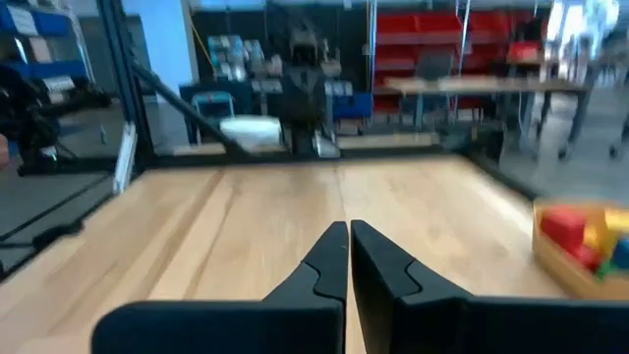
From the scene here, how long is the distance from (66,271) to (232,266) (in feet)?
0.668

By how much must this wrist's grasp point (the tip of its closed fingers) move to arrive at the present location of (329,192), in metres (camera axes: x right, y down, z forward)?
(0.015, 0.007, 0.475)

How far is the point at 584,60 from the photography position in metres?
3.024

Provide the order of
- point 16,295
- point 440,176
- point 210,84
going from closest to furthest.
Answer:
point 16,295
point 440,176
point 210,84

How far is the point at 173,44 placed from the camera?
4.057 meters

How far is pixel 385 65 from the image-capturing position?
398.1 centimetres

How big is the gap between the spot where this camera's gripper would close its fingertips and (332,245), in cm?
2.4

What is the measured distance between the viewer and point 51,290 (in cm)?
35.6

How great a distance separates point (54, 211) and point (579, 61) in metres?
4.119

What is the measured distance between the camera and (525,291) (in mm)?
333

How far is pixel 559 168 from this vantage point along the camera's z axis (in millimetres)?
2940

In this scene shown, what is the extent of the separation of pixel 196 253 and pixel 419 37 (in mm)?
4110

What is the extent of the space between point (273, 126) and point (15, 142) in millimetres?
1638

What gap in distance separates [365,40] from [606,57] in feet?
7.953

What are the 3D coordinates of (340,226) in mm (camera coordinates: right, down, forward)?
(8, 15, 102)

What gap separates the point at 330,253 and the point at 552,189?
311.2cm

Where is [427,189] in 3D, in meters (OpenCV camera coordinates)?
(0.204, 0.020, 0.587)

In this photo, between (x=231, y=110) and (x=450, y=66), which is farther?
(x=450, y=66)

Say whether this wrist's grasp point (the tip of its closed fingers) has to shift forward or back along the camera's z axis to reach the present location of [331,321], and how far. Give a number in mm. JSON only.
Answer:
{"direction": "back", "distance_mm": 72}

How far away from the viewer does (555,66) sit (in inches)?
137.57

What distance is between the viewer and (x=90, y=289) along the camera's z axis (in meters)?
0.356

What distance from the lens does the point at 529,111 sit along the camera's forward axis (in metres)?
3.519

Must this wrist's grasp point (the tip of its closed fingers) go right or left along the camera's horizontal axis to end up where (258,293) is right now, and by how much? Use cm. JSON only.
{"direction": "left", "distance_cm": 7.2}

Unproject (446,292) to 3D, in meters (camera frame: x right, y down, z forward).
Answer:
(0.025, 0.022, 0.061)

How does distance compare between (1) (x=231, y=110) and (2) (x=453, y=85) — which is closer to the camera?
(1) (x=231, y=110)

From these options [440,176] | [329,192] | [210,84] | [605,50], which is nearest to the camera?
[329,192]

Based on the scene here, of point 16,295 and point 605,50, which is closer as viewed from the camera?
point 16,295
